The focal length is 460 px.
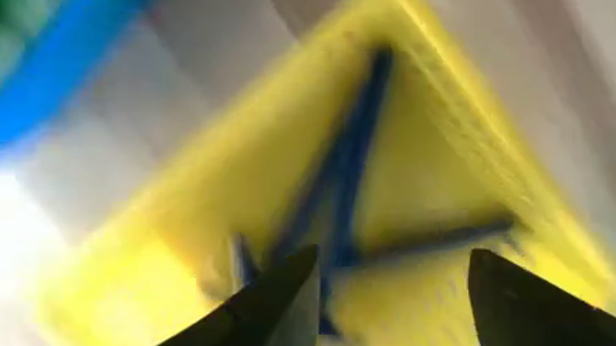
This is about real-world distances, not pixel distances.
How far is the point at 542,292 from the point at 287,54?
134 millimetres

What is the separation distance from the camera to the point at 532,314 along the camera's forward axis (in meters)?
0.07

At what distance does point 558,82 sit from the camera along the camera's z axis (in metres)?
0.16

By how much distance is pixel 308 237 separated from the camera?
0.627 feet

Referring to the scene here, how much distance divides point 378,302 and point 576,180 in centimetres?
9.5

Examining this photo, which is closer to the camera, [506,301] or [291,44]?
[506,301]

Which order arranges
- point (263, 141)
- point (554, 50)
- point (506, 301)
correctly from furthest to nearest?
point (263, 141) → point (554, 50) → point (506, 301)

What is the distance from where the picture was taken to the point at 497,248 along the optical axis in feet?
0.59

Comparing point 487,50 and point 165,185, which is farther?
point 165,185

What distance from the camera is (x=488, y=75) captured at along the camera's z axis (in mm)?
168

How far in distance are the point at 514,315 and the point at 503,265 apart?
0.040ft

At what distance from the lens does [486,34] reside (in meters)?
0.16

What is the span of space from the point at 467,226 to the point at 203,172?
11.1 centimetres

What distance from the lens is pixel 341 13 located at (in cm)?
17.3

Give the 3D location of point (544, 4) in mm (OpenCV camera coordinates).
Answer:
(84, -60, 158)

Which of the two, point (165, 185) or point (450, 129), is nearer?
point (450, 129)

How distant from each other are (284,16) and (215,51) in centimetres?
3.1

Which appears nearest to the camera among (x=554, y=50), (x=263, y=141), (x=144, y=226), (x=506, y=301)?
(x=506, y=301)

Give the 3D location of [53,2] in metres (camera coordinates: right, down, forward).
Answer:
(-0.084, -0.057, 0.166)

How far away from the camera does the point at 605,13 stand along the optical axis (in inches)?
6.07

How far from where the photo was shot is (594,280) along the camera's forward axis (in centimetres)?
17.5

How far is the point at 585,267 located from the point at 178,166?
174mm

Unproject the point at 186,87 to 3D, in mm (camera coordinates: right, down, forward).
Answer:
(-48, -34, 192)
